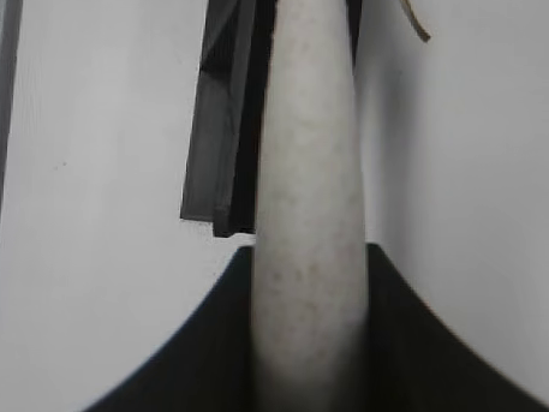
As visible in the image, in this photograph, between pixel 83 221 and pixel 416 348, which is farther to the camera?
pixel 83 221

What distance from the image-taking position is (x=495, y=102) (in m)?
0.304

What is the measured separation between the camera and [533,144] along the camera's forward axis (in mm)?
304

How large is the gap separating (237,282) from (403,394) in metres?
0.038

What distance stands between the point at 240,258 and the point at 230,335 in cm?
2.6

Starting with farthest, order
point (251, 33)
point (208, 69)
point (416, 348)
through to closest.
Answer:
point (208, 69) → point (251, 33) → point (416, 348)

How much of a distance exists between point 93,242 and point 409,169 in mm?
165

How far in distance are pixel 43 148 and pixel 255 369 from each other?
250 mm

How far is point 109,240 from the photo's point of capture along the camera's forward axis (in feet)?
1.006

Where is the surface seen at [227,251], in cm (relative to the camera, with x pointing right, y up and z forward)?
(-2.4, -2.3, 30.6)

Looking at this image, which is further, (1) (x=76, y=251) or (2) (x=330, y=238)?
(1) (x=76, y=251)

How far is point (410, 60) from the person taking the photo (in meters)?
0.304

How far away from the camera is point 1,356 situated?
1.008 feet

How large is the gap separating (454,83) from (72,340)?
23.5 centimetres

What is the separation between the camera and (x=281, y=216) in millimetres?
90

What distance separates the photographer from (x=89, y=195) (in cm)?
30.7

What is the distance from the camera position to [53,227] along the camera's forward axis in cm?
30.7

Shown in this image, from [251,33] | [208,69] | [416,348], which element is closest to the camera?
[416,348]

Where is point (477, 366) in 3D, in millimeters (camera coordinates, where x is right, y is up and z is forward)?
(26, -21, 76)

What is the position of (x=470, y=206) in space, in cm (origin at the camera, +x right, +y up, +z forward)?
(10.3, 0.0, 30.5)

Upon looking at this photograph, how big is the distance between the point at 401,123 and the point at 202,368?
0.248 m

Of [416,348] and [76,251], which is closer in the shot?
[416,348]

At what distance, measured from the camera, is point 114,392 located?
0.075 m
